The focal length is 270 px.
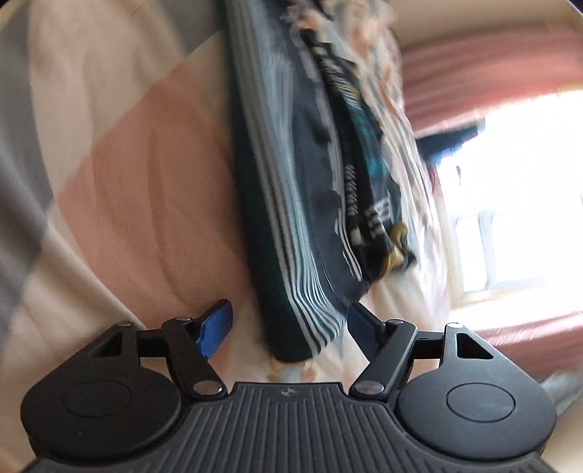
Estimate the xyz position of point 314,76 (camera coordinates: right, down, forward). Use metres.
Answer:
(0.033, -0.232, 0.317)

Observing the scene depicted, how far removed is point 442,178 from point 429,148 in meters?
0.321

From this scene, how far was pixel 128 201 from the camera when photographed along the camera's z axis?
0.359 ft

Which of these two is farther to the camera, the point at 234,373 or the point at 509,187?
the point at 509,187

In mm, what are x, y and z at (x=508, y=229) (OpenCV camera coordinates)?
(2072, -172, 1970)

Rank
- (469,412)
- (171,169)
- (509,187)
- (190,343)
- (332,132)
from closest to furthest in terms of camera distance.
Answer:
1. (469,412)
2. (190,343)
3. (171,169)
4. (332,132)
5. (509,187)

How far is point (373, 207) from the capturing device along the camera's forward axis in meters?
0.342

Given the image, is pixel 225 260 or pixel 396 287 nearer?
pixel 225 260

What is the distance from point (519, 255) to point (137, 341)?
2898 millimetres

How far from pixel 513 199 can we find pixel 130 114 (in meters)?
2.847

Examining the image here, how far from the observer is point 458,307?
7.064 ft

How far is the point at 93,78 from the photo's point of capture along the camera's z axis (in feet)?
0.294

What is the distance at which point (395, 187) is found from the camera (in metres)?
0.550

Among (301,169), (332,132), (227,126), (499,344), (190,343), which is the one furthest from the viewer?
(499,344)

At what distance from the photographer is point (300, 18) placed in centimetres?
38.3

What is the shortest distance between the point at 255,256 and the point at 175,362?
0.098 meters

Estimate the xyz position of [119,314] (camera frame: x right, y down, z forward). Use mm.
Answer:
(-73, 28, 97)

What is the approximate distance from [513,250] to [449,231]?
0.724 m

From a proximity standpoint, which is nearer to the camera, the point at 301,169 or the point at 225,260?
the point at 225,260

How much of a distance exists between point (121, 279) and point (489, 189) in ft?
9.078

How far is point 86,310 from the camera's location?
0.283 ft

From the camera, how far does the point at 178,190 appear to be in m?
0.130

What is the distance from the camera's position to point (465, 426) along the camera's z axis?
0.127ft
